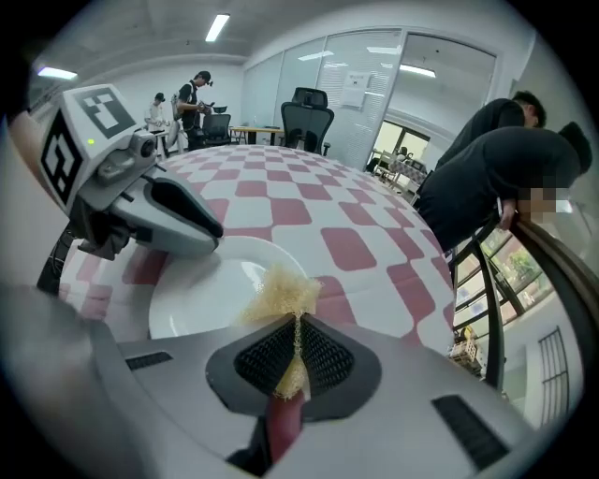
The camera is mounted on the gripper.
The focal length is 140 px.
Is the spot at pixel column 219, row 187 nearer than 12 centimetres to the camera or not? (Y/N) N
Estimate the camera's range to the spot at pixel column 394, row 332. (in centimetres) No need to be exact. ~12 centimetres
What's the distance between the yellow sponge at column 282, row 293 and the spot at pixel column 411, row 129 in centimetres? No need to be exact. ~534 centimetres
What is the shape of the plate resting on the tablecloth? Round
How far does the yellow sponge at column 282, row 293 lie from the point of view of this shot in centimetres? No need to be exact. ~12 centimetres
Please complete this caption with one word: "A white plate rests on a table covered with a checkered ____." Tablecloth
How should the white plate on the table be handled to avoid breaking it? Grip its rim gently
